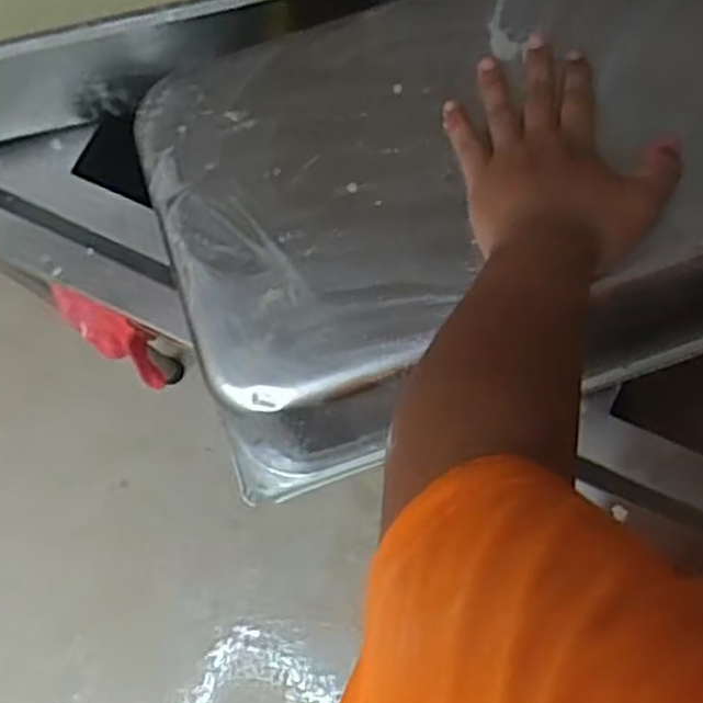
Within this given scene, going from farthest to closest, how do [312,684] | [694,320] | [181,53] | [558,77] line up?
[312,684]
[181,53]
[694,320]
[558,77]

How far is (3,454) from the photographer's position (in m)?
1.625

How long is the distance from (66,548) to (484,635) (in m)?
1.514

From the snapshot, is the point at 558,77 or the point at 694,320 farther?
the point at 694,320

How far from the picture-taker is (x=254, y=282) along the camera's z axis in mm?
556

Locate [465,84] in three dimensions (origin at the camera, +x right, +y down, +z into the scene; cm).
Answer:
(8.0, -18.5, 58.0)

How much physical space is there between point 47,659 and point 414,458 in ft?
4.562

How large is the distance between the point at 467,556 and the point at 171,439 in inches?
55.57

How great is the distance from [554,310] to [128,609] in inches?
51.84

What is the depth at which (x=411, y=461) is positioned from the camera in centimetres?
35.1

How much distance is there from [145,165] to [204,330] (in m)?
0.136

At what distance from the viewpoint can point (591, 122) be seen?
54.5 cm

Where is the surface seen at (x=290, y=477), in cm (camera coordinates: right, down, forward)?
(-4.9, 10.1, 65.8)

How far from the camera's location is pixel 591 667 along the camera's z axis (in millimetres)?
165

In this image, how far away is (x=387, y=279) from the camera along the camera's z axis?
54.2 cm

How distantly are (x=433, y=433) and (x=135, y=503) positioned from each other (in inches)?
52.41

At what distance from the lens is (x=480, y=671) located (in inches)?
7.33

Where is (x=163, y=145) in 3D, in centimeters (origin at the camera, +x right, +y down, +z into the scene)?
(-13.0, -14.3, 59.5)

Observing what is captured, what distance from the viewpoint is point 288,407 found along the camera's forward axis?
0.540 metres

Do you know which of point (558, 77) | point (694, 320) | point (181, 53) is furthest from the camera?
point (181, 53)

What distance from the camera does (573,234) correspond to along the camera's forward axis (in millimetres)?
490

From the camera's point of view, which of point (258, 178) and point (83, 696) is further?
point (83, 696)

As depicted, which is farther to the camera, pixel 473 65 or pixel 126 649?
pixel 126 649
